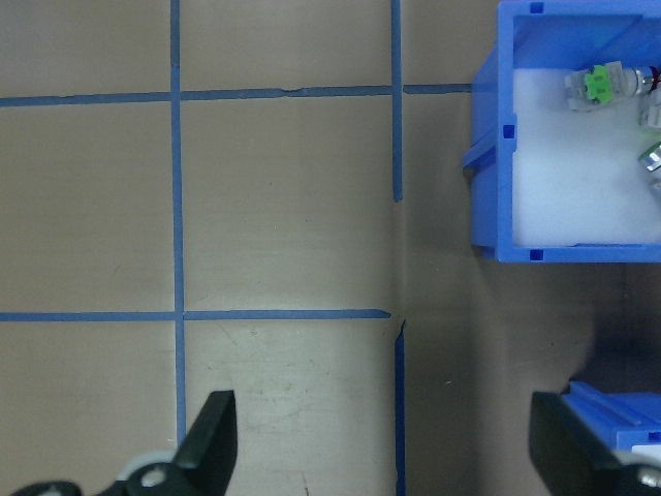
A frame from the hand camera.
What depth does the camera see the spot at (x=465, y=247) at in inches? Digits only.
20.2
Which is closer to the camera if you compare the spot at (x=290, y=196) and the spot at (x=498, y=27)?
spot at (x=498, y=27)
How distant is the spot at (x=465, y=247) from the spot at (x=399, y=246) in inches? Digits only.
2.8
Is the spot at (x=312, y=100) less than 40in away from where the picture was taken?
Yes.
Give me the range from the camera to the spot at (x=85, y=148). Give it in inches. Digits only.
21.0
